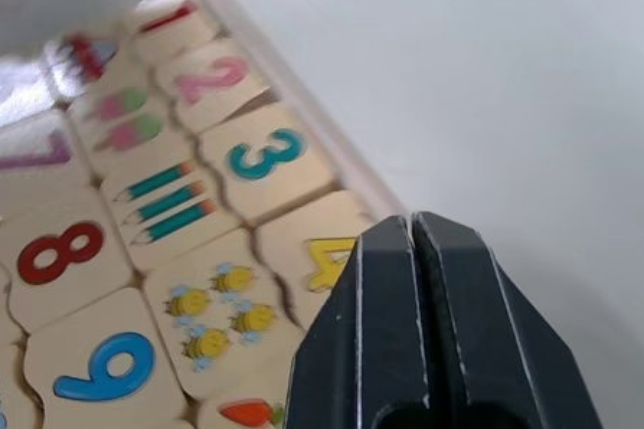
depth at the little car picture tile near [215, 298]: 12.8 cm
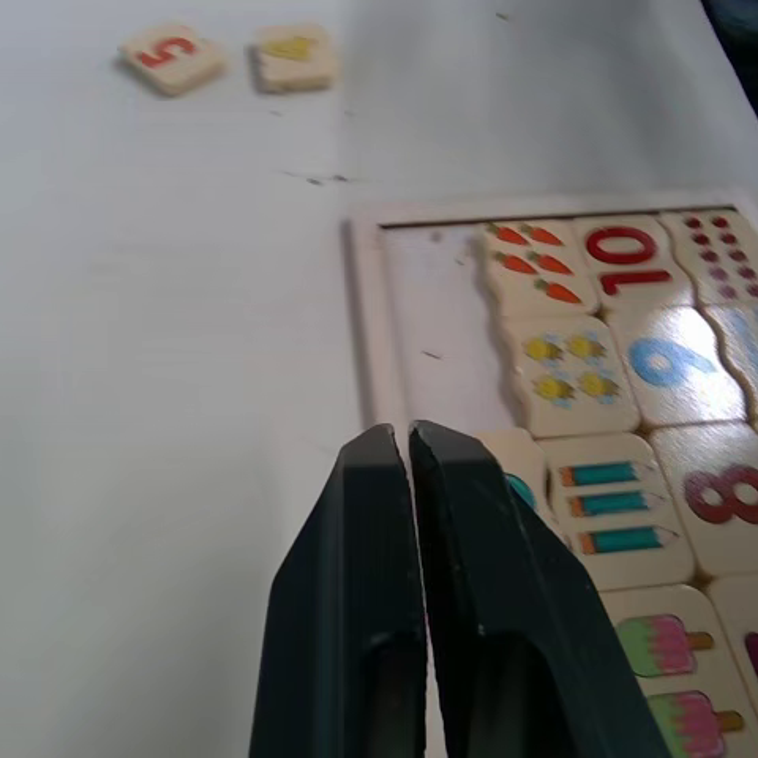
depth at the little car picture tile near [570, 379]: 15.6 cm
